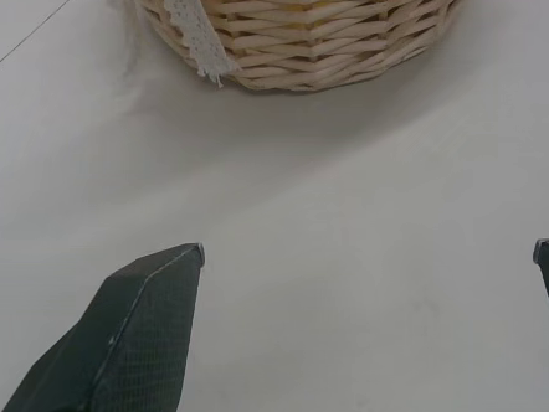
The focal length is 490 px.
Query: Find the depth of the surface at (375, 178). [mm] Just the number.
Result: 232
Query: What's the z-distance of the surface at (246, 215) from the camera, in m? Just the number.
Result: 0.231
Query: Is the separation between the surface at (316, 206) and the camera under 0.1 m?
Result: No.
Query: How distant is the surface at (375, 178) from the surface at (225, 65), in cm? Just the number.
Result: 9.2
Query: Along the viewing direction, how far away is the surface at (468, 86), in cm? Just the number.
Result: 25.5
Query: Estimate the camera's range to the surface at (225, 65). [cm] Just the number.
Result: 24.5
